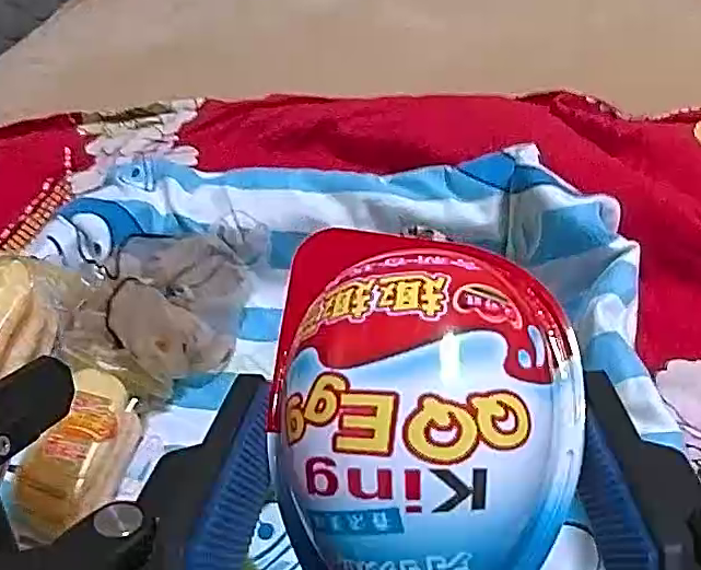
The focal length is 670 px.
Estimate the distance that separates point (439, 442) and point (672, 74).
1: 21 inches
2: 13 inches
1
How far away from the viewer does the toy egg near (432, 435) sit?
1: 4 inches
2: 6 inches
1
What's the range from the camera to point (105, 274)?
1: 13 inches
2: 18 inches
1
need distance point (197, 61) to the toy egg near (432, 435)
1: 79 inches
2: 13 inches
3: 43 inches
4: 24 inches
4
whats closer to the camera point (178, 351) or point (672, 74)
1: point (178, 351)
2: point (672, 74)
1
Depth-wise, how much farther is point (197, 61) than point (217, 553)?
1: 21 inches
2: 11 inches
1
